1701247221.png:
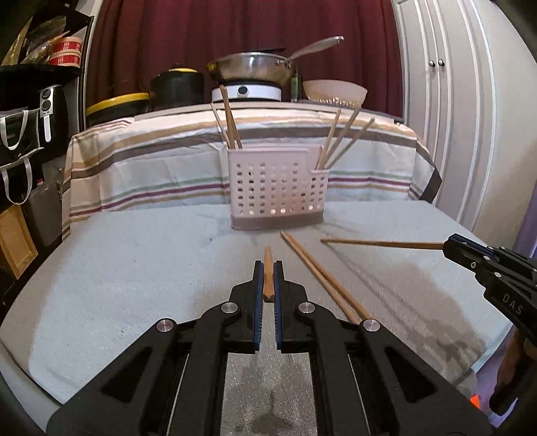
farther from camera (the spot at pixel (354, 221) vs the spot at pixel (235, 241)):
spot at pixel (354, 221)
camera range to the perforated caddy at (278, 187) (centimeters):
36.0
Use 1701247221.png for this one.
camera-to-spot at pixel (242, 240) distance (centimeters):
34.8
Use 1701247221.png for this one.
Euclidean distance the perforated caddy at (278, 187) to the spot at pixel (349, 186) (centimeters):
32.7
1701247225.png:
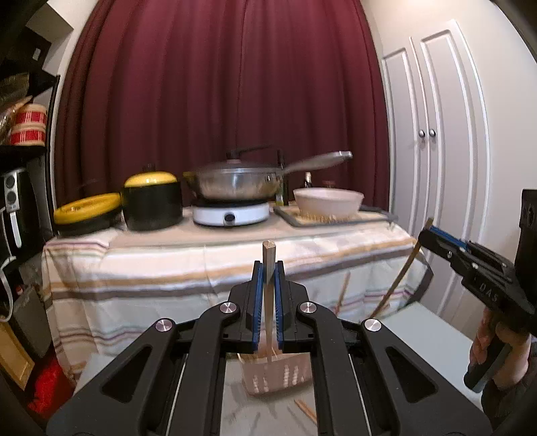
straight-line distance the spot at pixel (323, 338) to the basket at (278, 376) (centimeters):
33.4
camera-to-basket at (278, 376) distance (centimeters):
29.0
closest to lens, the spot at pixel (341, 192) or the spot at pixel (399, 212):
spot at pixel (341, 192)
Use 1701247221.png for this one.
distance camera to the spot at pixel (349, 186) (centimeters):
59.3
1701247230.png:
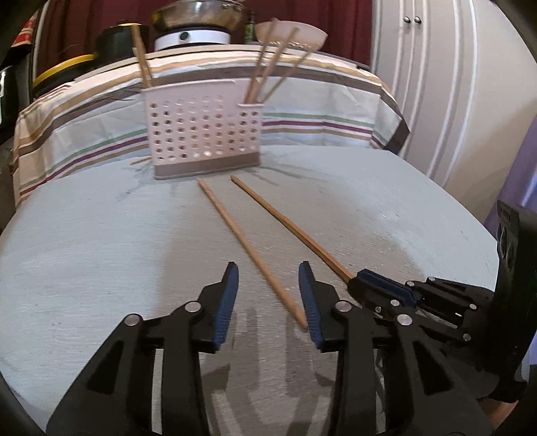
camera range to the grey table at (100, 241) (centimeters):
18.2
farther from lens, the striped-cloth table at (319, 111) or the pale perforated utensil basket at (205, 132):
striped-cloth table
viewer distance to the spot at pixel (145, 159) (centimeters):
35.8
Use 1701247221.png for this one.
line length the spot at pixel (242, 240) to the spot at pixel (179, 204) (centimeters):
32.9
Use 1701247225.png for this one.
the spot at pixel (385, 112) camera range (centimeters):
86.7
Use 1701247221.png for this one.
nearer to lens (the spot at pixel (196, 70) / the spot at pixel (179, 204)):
spot at pixel (179, 204)
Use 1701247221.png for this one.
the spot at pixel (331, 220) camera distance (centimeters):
41.6
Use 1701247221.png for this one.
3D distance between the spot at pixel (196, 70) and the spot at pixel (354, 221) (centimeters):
105.5
